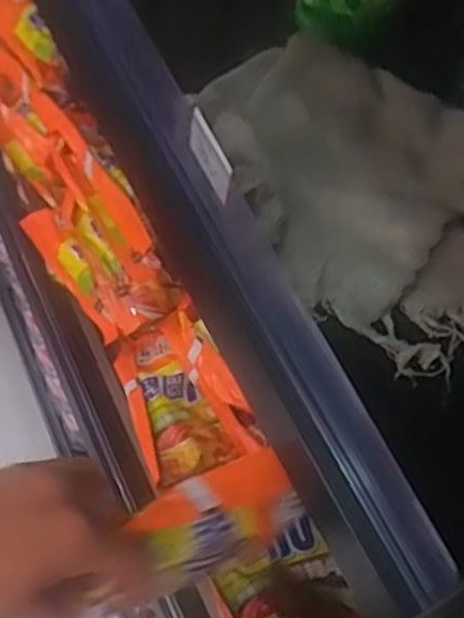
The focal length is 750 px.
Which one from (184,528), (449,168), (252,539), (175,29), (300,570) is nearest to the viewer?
(184,528)

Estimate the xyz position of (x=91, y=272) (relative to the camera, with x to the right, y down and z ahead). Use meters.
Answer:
(-0.122, -0.030, 0.655)

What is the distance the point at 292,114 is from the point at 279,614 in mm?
327

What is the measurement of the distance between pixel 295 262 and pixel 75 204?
32.2cm

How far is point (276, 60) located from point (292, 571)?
344mm

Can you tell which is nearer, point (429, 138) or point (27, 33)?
point (429, 138)

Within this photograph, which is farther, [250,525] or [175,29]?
[175,29]

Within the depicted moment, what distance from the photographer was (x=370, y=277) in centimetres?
40.0

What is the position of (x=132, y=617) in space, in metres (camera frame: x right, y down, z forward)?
(-0.157, 0.491, 1.126)

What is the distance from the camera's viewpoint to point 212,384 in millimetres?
580

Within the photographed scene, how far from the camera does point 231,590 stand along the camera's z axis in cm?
52.3

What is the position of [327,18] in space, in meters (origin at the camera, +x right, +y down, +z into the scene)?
(0.054, -0.169, 0.511)

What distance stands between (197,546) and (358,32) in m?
0.332

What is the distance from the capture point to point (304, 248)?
39.9 centimetres

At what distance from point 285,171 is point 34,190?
15.69 inches

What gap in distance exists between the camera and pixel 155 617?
112.3 centimetres

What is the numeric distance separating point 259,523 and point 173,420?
22.7 cm

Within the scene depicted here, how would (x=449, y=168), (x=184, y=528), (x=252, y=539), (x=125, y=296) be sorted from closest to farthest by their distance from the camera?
(x=184, y=528) < (x=252, y=539) < (x=449, y=168) < (x=125, y=296)

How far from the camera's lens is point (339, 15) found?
1.670ft

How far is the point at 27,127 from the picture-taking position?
0.729 meters

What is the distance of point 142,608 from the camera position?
3.683 feet

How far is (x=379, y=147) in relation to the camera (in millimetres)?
457

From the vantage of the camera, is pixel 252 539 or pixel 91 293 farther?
pixel 91 293
